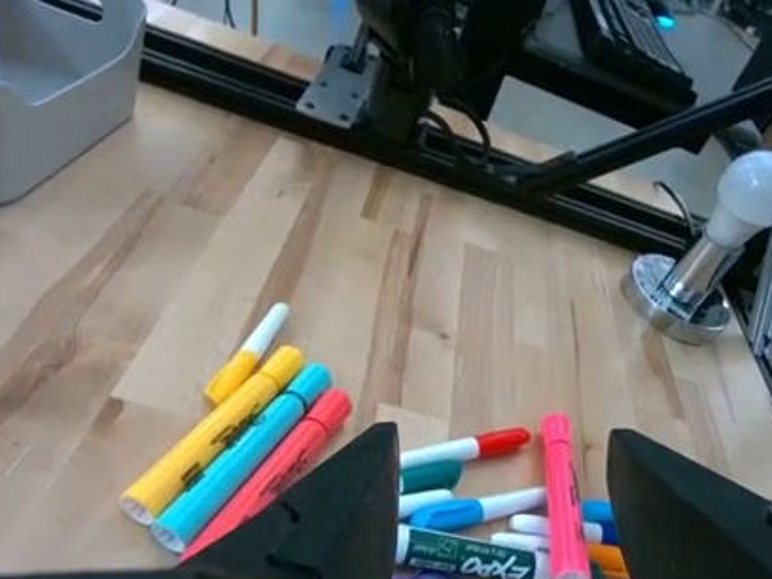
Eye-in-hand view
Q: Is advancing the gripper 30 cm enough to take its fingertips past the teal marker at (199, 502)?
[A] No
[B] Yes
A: [B] Yes
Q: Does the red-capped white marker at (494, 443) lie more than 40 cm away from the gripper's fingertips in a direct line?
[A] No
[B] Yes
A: [A] No
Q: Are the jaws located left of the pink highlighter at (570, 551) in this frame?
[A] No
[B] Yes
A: [B] Yes
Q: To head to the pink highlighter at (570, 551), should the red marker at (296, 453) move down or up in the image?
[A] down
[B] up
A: [A] down
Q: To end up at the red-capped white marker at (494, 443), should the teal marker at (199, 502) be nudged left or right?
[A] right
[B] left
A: [A] right
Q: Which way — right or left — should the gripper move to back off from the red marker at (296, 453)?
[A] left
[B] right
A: [B] right
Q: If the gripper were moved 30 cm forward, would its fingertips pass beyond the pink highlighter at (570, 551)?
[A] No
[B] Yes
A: [B] Yes
